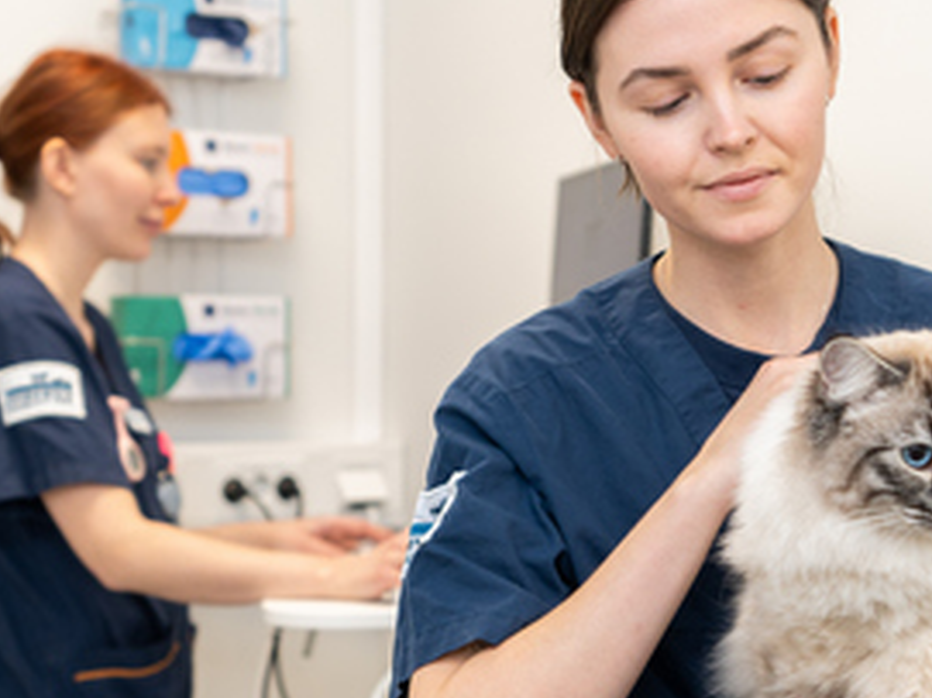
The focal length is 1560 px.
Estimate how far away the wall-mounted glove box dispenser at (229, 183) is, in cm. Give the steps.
Opposite edges: (171, 170), (291, 170)
Actual span ≈ 23.4 cm
Apparent span = 291 − 171 = 120 px
Depth = focal length × actual span ÷ apparent span = 1560 × 23.4 ÷ 120 = 304.2 cm
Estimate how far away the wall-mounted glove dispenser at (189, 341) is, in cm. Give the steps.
Opposite edges: (115, 330), (288, 330)
Actual span ≈ 33.8 cm
Apparent span = 288 − 115 = 173 px
Depth = focal length × actual span ÷ apparent span = 1560 × 33.8 ÷ 173 = 304.8 cm
